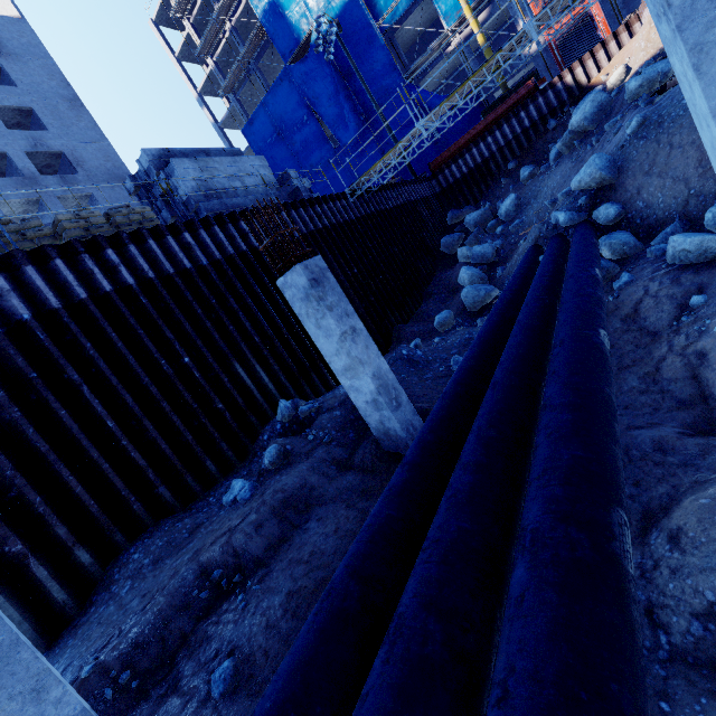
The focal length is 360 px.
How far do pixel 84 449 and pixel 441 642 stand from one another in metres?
6.93

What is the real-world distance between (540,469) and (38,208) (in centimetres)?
4195

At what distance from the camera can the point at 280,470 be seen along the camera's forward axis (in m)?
6.75

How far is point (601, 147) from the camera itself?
46.1ft

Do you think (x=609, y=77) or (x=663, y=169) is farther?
(x=609, y=77)

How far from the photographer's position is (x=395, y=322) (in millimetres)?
15148

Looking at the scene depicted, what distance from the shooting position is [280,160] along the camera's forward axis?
35844 millimetres

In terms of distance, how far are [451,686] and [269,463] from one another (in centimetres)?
534

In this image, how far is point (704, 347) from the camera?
5.91m

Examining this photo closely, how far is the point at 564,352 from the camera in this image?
4426 millimetres

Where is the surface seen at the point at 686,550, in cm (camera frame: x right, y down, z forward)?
(315, 185, 344)

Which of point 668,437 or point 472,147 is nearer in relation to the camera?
point 668,437

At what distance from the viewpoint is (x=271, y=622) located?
422cm

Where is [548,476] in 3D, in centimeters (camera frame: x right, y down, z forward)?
(148, 92, 278)

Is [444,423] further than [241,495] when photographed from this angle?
No

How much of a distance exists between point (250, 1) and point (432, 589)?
4367 cm

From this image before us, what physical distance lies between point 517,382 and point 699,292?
213 inches

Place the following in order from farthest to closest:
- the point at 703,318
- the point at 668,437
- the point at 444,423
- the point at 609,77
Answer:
the point at 609,77, the point at 703,318, the point at 668,437, the point at 444,423

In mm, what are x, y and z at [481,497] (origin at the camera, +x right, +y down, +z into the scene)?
(1062, 1196, 3074)

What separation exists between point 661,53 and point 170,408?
21.6m

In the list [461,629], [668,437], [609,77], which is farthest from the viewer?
[609,77]

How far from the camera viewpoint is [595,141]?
14.5 metres

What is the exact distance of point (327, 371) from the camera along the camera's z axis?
11570 millimetres
